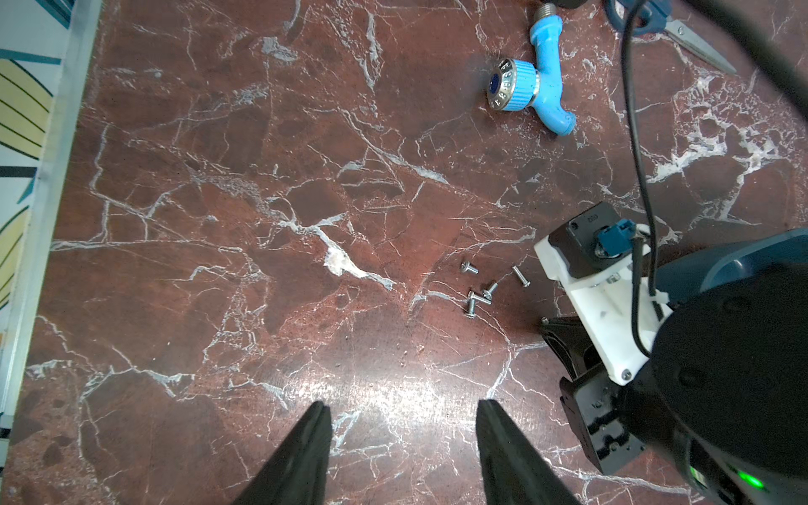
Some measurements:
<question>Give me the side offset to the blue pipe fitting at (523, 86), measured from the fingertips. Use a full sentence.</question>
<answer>The left/right gap between the gripper fingers and the blue pipe fitting at (523, 86) measures 10.2 centimeters right.</answer>
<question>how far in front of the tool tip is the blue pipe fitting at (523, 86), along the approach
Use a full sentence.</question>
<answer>The forward offset of the blue pipe fitting at (523, 86) from the gripper's fingertips along the tool axis is 21.3 centimeters.</answer>
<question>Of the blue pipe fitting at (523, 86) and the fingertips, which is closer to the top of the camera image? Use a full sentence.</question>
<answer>The blue pipe fitting at (523, 86) is nearer the top of the camera image than the fingertips.</answer>
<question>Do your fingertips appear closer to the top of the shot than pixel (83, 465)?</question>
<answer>Yes.</answer>
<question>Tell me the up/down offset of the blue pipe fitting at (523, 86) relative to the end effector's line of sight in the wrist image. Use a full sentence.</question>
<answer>From the hand camera's perspective, the blue pipe fitting at (523, 86) is offset from the gripper centerline by 9.7 centimeters up.</answer>
